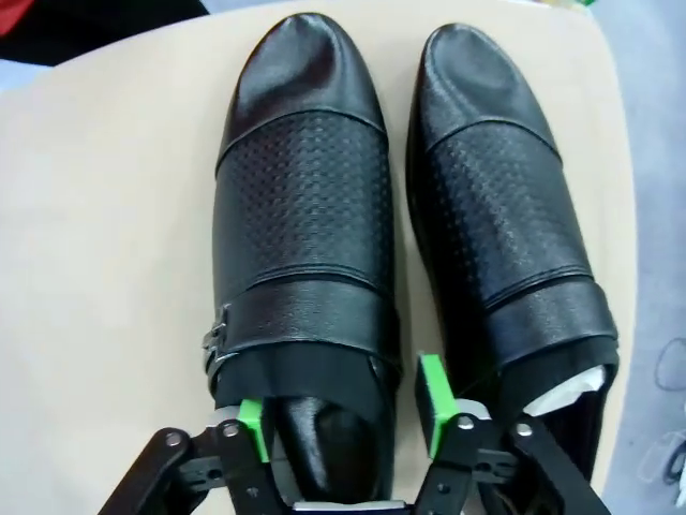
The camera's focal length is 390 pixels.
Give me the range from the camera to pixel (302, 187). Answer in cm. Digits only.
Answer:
14.3
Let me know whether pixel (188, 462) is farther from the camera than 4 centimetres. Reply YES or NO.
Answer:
YES
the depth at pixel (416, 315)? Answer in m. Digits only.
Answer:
0.210
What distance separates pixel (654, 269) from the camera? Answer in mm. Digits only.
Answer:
1074
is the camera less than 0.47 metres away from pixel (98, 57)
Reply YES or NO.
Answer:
YES
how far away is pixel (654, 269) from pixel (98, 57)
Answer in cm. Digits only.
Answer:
155.8
